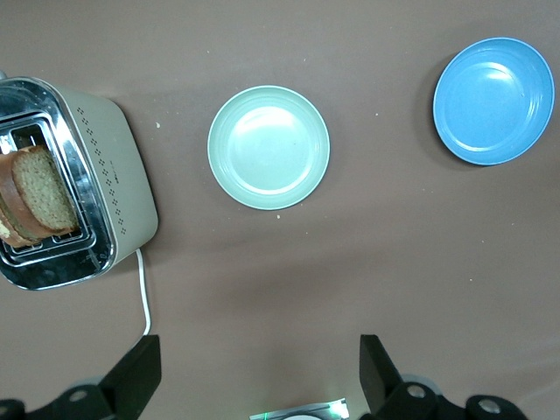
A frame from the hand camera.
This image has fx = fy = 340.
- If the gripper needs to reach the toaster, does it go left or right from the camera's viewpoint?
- left
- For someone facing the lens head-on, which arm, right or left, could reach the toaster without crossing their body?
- right
